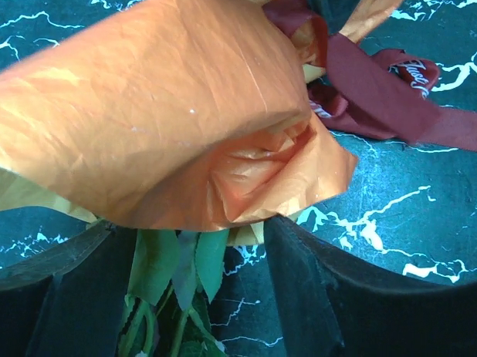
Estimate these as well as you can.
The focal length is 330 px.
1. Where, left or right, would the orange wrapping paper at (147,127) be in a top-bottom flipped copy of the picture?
left
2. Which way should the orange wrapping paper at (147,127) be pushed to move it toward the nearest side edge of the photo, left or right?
left
